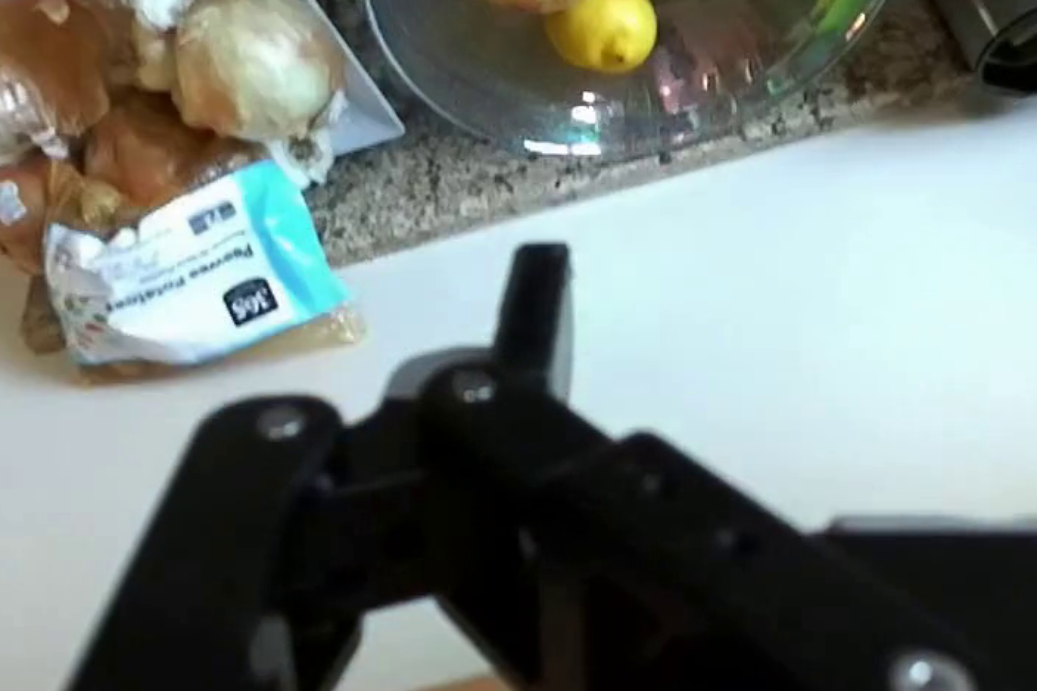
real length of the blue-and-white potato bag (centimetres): 15.4
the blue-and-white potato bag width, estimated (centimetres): 9.9
